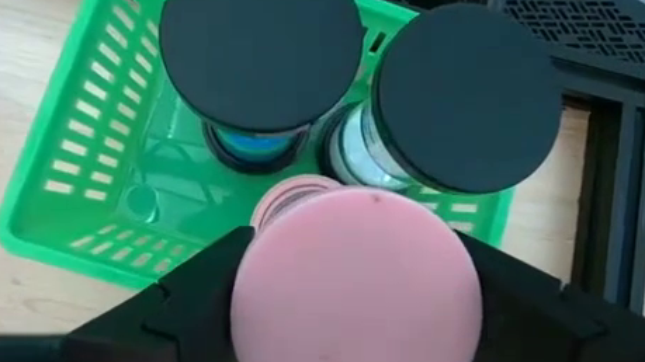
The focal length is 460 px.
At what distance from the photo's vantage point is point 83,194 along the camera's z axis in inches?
6.52

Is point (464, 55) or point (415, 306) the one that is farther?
point (464, 55)

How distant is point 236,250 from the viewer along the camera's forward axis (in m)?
0.09

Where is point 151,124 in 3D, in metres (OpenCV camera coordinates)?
(-0.076, -0.025, 0.196)

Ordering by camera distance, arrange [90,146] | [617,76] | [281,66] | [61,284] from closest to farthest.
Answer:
[281,66], [90,146], [61,284], [617,76]

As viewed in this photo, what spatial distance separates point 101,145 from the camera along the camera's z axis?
169 millimetres

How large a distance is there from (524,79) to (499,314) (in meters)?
0.06

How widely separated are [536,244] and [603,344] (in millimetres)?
173

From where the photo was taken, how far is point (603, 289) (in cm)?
20.7

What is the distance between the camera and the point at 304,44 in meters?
0.11

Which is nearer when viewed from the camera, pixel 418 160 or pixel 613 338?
pixel 613 338

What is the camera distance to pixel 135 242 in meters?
0.18

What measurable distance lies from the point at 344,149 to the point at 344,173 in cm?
1.2

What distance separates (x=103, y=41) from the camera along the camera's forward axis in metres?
0.15

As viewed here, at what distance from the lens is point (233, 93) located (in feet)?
0.33

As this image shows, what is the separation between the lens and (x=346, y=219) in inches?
3.12

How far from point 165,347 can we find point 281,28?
0.08m

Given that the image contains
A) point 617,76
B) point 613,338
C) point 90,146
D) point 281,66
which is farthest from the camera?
point 617,76

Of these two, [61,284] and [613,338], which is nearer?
[613,338]

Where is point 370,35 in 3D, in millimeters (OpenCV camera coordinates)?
(18, -56, 176)

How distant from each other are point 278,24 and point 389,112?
3.3 cm

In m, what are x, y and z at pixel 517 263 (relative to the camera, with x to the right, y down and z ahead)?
(0.036, 0.015, 0.086)

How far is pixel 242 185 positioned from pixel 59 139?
3.03 inches
